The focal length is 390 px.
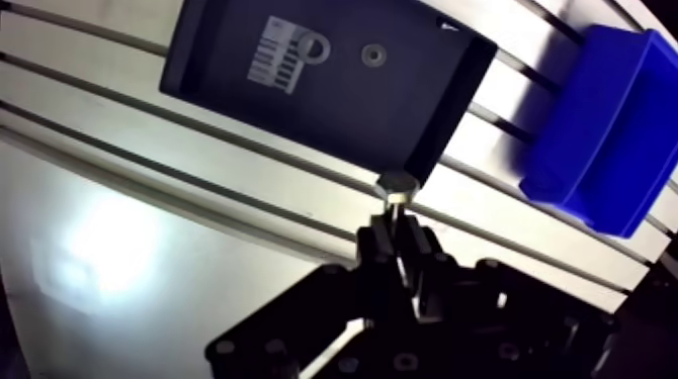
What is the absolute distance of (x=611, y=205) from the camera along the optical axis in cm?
29.3

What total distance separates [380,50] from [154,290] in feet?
1.05

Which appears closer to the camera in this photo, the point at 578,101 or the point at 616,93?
the point at 616,93

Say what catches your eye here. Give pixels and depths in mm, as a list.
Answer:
- blue bin [606, 120]: 223 mm
- tray [404, 109]: 287 mm

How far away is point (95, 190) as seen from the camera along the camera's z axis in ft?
1.00

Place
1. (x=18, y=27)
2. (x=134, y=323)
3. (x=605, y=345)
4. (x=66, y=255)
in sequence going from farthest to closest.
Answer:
(x=134, y=323), (x=66, y=255), (x=18, y=27), (x=605, y=345)

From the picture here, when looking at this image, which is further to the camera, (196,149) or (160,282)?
(160,282)

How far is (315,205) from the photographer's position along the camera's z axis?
0.33 meters

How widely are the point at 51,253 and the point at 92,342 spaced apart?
0.15 m

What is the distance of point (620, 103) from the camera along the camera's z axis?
21.3cm

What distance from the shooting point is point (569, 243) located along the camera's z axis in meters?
0.36

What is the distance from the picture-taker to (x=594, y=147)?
23.1 centimetres

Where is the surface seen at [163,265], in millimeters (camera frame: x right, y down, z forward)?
(-171, 74, 347)

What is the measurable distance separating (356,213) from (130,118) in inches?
8.36

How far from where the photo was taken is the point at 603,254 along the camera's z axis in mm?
373

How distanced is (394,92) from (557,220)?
0.22 meters

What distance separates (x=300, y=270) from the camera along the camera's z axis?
1.155 feet

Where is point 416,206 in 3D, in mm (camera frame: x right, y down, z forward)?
(68, 15, 338)
